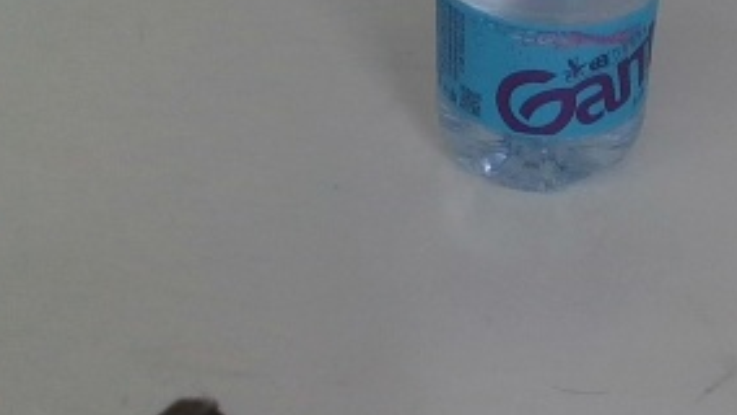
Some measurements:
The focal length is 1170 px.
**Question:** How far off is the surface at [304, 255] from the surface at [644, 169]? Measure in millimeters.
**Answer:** Roughly 110mm in a straight line.

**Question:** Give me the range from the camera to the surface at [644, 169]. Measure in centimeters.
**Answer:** It's roughly 36.1cm from the lens.

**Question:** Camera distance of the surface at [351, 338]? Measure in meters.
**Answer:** The surface at [351, 338] sits about 0.312m away.

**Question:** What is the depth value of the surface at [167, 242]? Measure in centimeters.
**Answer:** Roughly 34.4cm from the viewpoint.

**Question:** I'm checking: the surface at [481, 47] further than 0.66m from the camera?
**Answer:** no

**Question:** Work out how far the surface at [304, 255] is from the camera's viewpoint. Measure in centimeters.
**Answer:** I'd say 33.7cm.

